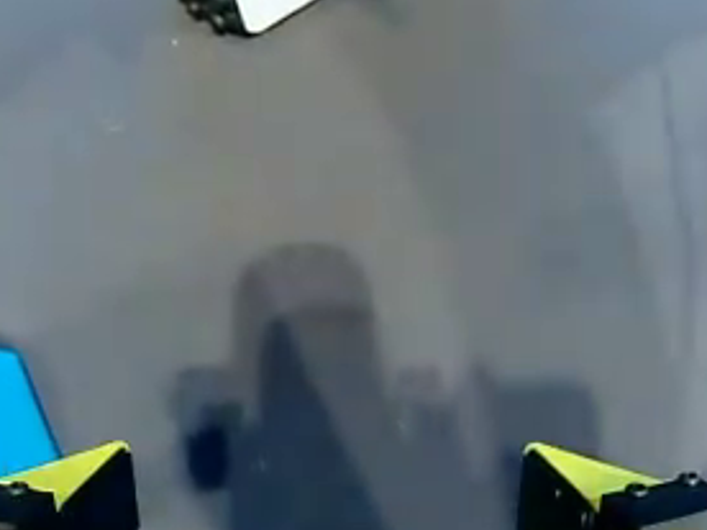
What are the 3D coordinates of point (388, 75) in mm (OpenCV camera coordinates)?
(20, -105, 289)

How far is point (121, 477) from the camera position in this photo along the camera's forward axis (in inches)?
3.62

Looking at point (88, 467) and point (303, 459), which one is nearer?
point (88, 467)

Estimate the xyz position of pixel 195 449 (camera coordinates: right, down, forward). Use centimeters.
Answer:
(-7.8, 9.3, 25.4)

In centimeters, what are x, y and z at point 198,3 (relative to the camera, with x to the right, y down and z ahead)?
(-8.7, -14.8, 27.3)

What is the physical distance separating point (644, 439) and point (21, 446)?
1.086ft

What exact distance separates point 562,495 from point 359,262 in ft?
0.62

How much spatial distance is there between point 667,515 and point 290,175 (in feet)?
0.79

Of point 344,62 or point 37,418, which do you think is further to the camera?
point 344,62

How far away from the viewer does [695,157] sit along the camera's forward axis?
0.29 metres

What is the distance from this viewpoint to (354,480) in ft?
0.84

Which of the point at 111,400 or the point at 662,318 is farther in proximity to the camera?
the point at 662,318

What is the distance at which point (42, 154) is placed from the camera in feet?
0.89

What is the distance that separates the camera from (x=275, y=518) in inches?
9.90

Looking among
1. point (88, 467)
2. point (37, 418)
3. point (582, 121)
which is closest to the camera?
point (88, 467)

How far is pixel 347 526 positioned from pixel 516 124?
23.4 cm

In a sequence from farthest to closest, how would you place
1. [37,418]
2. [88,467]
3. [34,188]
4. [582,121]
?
[582,121] → [34,188] → [37,418] → [88,467]

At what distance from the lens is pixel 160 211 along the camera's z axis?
271 mm

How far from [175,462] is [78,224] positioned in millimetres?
137

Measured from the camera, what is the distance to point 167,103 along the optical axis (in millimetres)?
280

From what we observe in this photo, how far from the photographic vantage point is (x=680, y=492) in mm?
75

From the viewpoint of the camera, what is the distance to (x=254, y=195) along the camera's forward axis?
0.901 feet

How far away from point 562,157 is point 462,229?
76 millimetres
